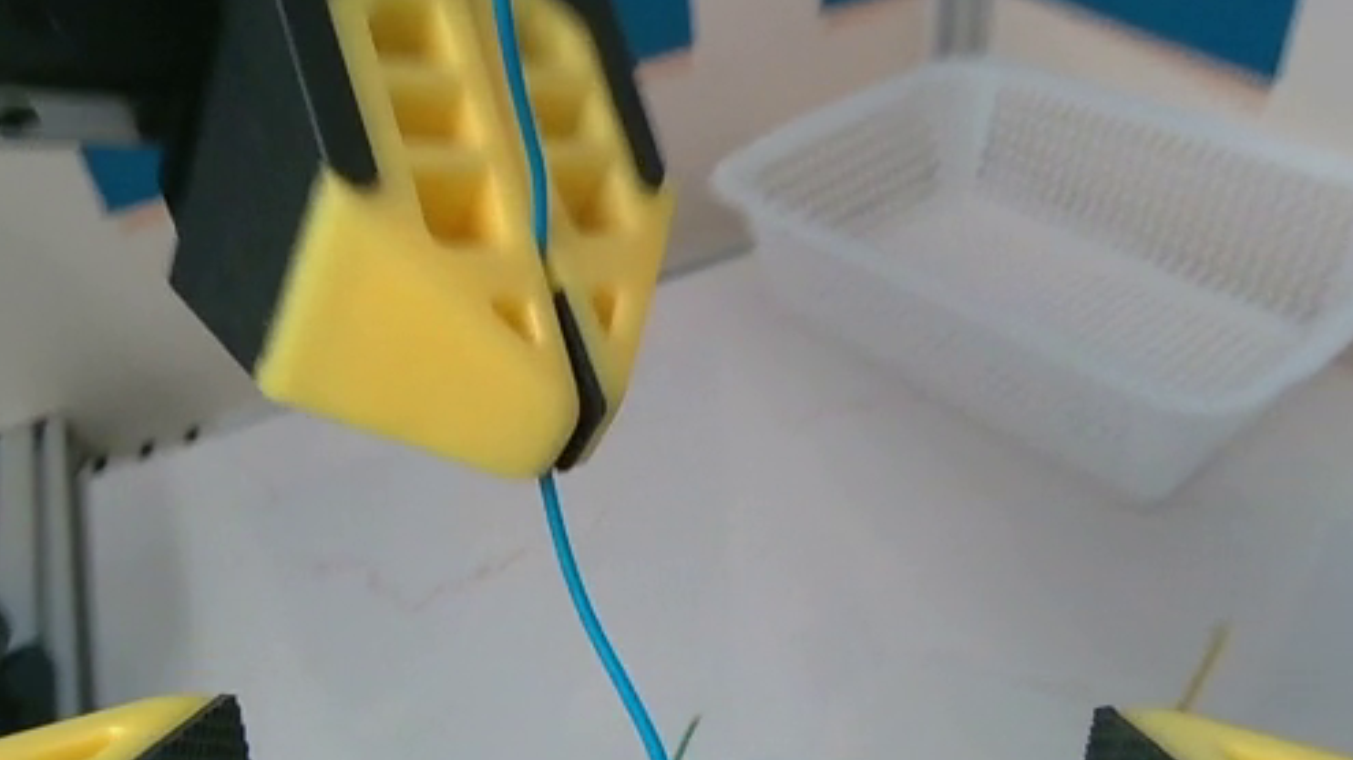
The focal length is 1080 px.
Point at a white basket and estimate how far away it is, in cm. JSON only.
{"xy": [1108, 272], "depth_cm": 71.2}
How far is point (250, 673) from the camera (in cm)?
52.7
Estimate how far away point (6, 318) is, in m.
0.661
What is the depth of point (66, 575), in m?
0.591
